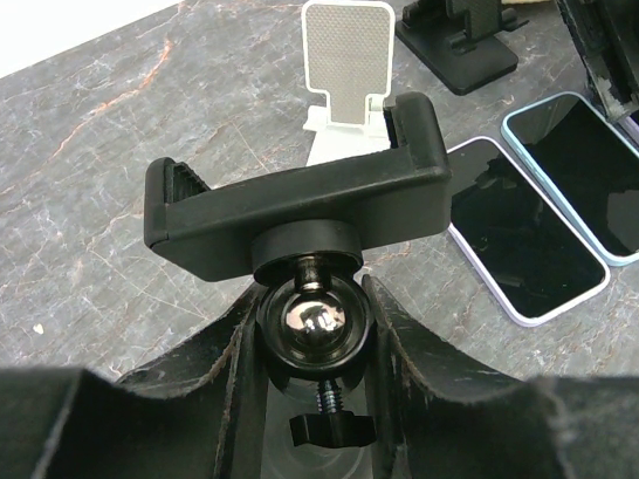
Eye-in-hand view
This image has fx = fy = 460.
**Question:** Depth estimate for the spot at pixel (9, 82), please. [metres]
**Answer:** It's roughly 0.51 metres from the lens.

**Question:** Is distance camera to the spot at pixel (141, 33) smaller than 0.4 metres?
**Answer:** No.

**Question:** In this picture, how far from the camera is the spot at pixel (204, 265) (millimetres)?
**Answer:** Roughly 117 millimetres.

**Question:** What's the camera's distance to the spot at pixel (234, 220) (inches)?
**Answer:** It's about 4 inches away.

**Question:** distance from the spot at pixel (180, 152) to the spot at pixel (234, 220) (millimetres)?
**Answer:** Around 350 millimetres.

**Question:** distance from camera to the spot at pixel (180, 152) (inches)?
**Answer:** Estimated at 17 inches.

